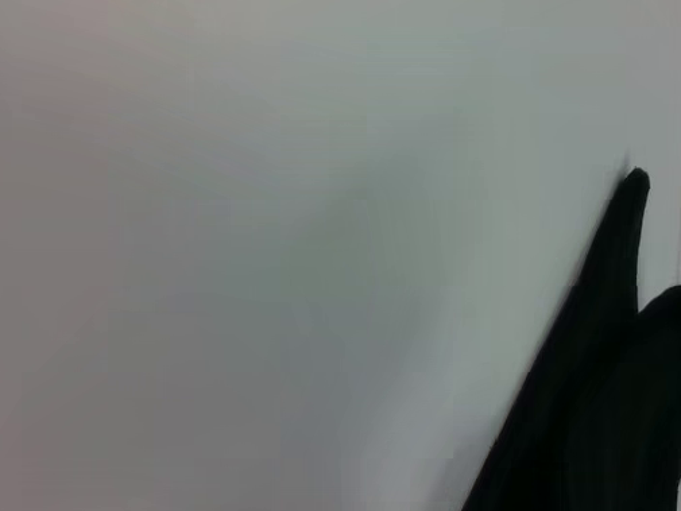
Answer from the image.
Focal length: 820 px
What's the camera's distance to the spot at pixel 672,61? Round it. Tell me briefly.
The camera is 13 in from the spot at pixel 672,61.
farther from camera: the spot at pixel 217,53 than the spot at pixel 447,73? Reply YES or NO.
NO.
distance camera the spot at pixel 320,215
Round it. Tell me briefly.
Estimated at 5 in.
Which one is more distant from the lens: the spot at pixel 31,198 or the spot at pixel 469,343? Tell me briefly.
That's the spot at pixel 469,343.
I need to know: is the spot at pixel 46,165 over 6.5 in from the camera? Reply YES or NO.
NO.
